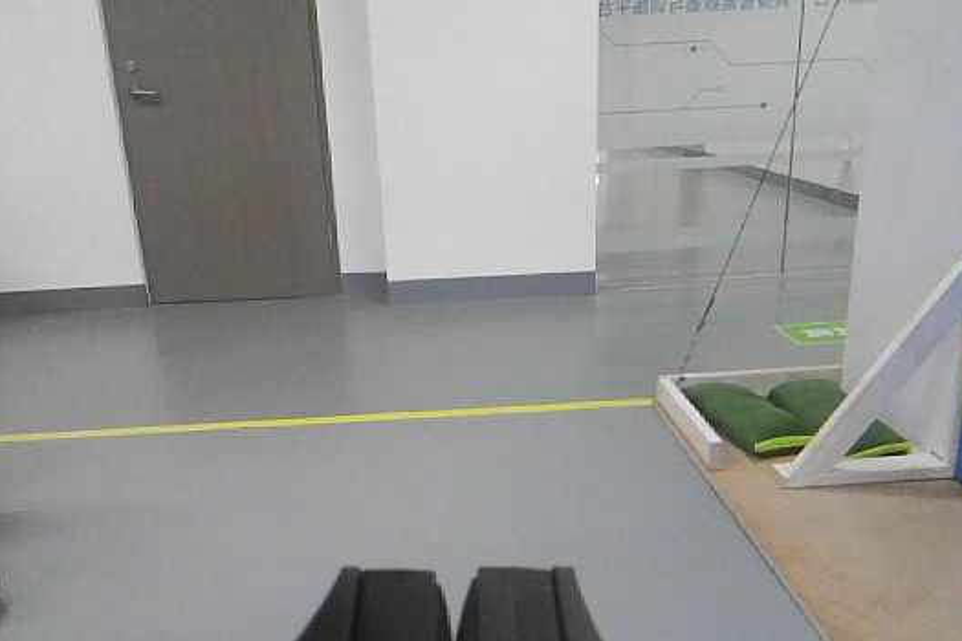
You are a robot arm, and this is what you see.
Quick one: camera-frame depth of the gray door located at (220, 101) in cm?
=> 409.0 cm
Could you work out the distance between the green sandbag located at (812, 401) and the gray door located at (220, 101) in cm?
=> 290.9 cm
